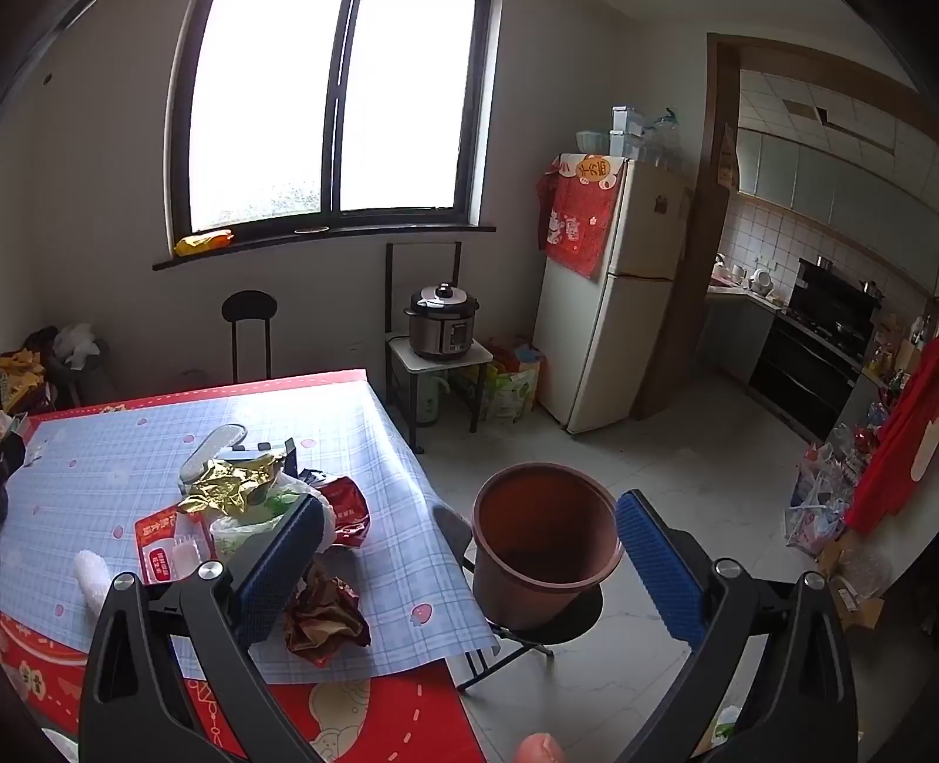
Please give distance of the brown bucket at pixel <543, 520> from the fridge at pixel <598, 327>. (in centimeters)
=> about 108.4 centimeters
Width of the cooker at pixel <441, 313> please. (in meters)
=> about 0.268 meters
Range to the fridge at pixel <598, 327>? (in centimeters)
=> about 151.8 centimeters
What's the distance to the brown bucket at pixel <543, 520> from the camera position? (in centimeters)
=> about 68.3 centimeters
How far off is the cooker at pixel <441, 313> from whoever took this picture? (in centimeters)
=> about 137.1 centimeters
